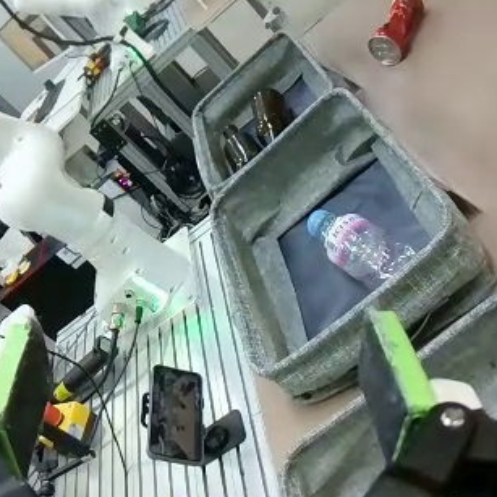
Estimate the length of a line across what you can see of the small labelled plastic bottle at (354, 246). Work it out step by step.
Real size: about 5.7 cm
Edges: (341, 267), (370, 222)
Size in pixels = sqrt((370 - 341)^2 + (267 - 222)^2) = 54 px
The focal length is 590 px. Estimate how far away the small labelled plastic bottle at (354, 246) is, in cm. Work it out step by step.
Depth = focal length * real size / size in pixels = 590 * 5.7 / 54 = 62.3 cm
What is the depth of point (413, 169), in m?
0.497
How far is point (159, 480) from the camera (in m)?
0.777
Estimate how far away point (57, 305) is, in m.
2.373
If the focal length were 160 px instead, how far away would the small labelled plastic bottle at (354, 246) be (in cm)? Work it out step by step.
Depth = focal length * real size / size in pixels = 160 * 5.7 / 54 = 16.9 cm
